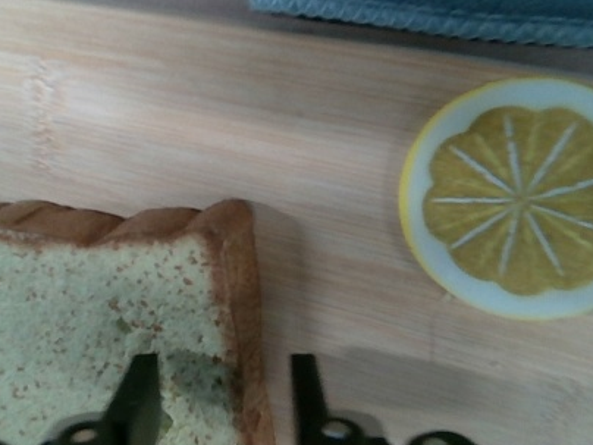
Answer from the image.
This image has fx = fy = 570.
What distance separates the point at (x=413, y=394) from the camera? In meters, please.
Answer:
About 0.166 meters
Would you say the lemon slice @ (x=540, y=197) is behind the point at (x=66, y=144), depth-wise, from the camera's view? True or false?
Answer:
False
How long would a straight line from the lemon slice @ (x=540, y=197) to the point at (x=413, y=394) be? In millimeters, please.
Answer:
About 67 millimeters
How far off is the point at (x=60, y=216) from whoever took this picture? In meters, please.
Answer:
About 0.171 meters
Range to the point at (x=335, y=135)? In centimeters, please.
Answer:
About 14.4 centimeters
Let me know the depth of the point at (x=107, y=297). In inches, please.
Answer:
About 6.4 inches
